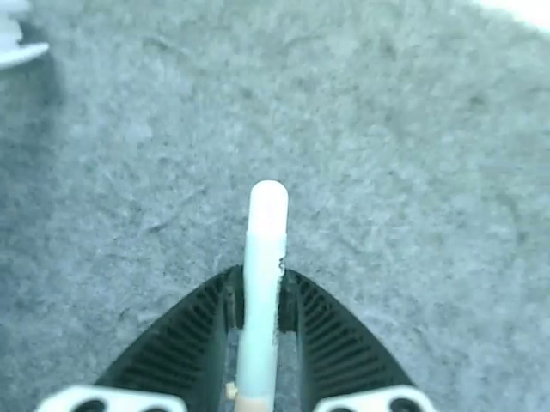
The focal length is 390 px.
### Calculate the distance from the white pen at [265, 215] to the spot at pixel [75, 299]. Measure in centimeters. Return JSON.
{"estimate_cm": 9.4}

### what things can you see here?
a pale pen-like stick, dark gripper fingers, a grey mottled surface, a white object at the top left edge

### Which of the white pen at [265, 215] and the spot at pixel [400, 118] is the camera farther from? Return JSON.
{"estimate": "spot at pixel [400, 118]"}

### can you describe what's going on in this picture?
a gripper with two dark fingers is holding or closing around a pale, rounded-tip stick that looks like a pen or marker. below it is a mottled grey surface. there's a bit of something white in the top left corner and a bright white patch in the top right.

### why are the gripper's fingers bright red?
they aren't red, the fingers are dark, close to black.

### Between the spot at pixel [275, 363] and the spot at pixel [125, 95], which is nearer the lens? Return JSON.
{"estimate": "spot at pixel [275, 363]"}

